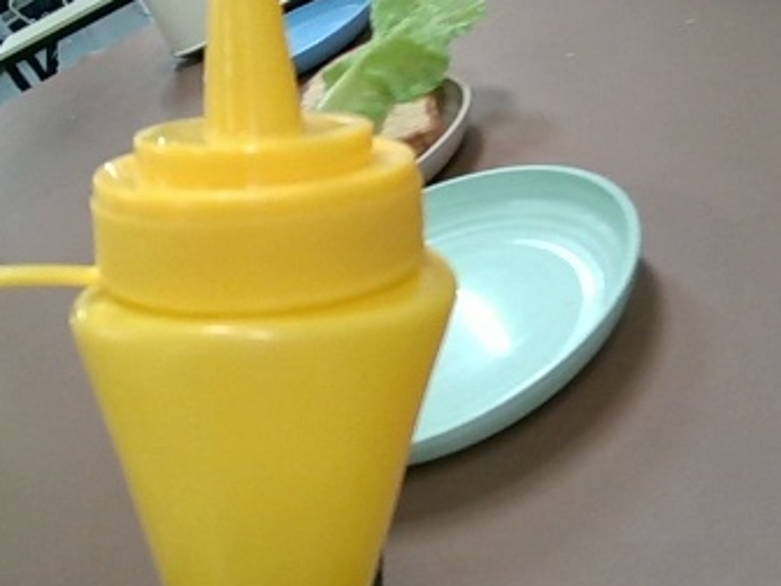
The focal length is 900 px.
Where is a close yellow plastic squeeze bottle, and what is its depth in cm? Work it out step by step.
Location: (259, 326)
Endpoints: (82, 295), (425, 390)
Span in the image = √((425 − 82)² + (390 − 295)²) = 356 px
True span ≈ 3.7 cm
Distance = focal length × true span / span in the image = 900 × 3.7 / 356 = 9.4 cm
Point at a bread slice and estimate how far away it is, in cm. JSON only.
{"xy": [412, 117], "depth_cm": 58.2}
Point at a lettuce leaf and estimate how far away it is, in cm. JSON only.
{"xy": [403, 61], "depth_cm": 59.7}
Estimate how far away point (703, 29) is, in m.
0.567
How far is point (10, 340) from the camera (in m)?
0.643
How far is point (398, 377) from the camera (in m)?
0.091
